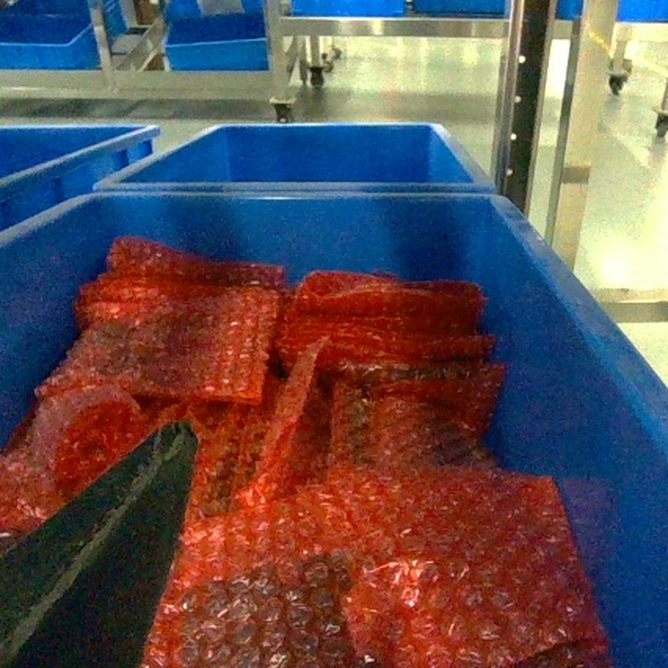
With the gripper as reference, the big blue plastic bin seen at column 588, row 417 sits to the right.
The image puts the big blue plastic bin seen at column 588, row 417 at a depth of 25.3 centimetres.
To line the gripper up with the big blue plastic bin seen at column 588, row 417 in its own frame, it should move 7.0 centimetres to the right and 9.5 centimetres down.
